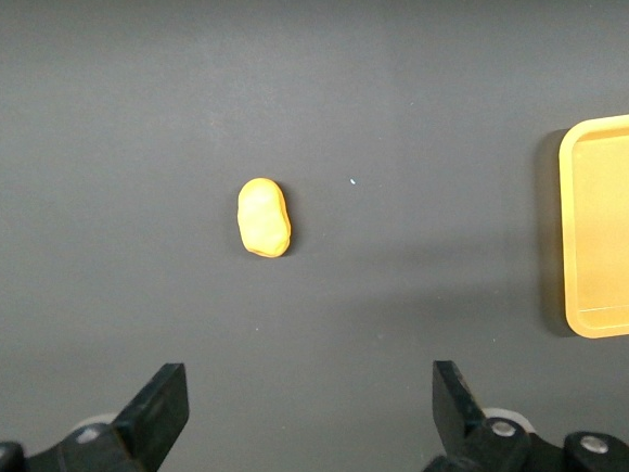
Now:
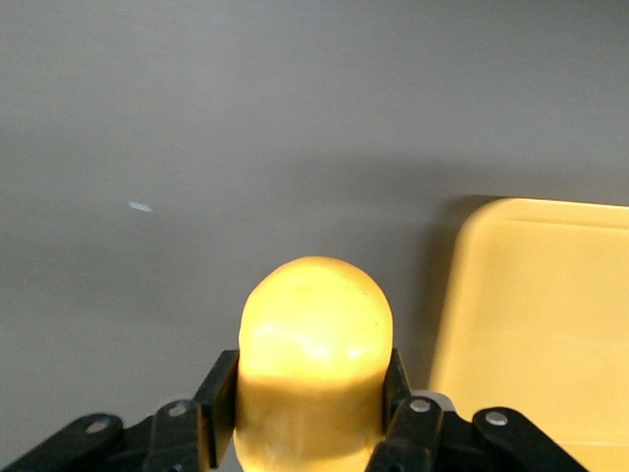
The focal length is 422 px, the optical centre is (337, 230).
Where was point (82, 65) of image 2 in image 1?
[317, 105]
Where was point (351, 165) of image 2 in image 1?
[478, 128]
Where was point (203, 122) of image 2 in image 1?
[387, 122]
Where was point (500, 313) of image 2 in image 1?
[596, 205]
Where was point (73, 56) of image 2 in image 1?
[311, 101]
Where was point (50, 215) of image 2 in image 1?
[302, 198]
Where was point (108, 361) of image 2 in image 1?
[342, 294]
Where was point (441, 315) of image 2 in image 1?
[556, 216]
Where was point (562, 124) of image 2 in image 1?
[603, 74]
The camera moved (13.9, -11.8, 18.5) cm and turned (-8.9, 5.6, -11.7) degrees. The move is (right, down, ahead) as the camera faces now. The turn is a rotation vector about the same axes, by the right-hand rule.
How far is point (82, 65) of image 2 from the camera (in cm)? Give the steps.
Same point in image 1: (317, 105)
Lens distortion: small
Without the rotation = (317, 105) rotated by (8.9, -5.6, 11.7) degrees = (308, 23)
Parallax in x = 308 − 82 = 226 px
Pixels from centre = 308 − 337 = -29 px
Depth = (focal length × move right − pixels from centre × move ahead) ÷ parallax = (422 × 13.9 − (-29) × 18.5) ÷ 226 = (5865.8 − (-536.5)) ÷ 226 = 6402.3 ÷ 226 = 28.3 cm
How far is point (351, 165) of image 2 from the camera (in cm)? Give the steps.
Same point in image 1: (478, 128)
Lens distortion: small
Without the rotation = (478, 128) rotated by (8.9, -5.6, 11.7) degrees = (463, 88)
Parallax in x = 463 − 351 = 112 px
Pixels from centre = 463 − 337 = 126 px
Depth = (focal length × move right − pixels from centre × move ahead) ÷ parallax = (422 × 13.9 − 126 × 18.5) ÷ 112 = (5865.8 − 2331) ÷ 112 = 3534.8 ÷ 112 = 31.6 cm
